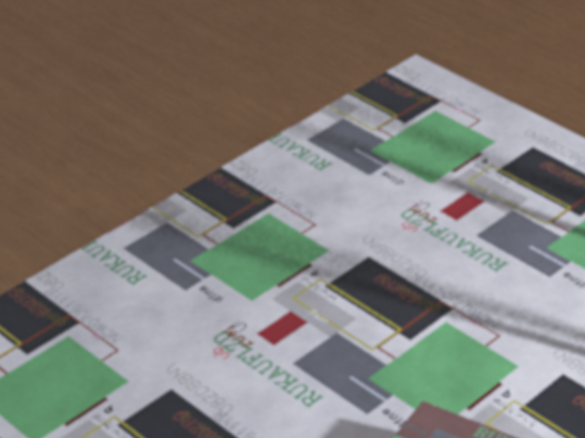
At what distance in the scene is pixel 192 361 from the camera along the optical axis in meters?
1.258

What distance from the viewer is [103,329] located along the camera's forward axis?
1295 mm

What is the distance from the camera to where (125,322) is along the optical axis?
1.300 metres

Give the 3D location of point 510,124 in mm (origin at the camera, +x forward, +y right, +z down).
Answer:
(1476, 201, -88)

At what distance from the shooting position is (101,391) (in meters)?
1.240

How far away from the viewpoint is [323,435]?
1.184 m

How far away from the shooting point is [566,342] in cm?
123.9

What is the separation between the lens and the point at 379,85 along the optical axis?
5.059ft

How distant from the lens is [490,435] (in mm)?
1116

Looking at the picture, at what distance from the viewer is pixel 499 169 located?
1.421 m
